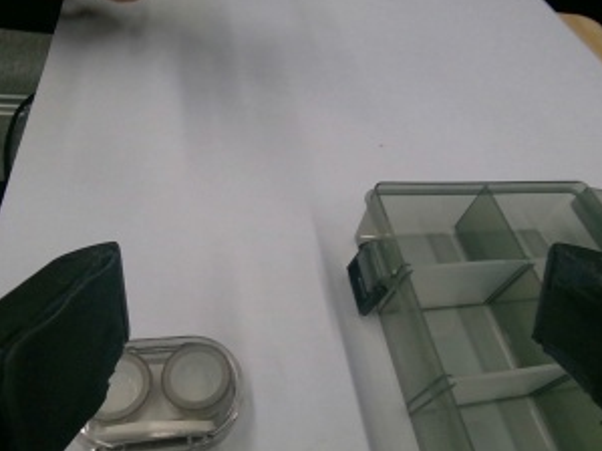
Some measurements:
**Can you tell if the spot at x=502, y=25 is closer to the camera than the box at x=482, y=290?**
no

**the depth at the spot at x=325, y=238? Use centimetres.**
24.1 centimetres

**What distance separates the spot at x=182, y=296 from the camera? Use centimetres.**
20.5 centimetres

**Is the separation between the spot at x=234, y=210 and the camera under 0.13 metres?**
no

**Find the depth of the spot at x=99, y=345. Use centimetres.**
7.6 centimetres

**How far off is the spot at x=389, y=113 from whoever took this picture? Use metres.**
0.325 metres

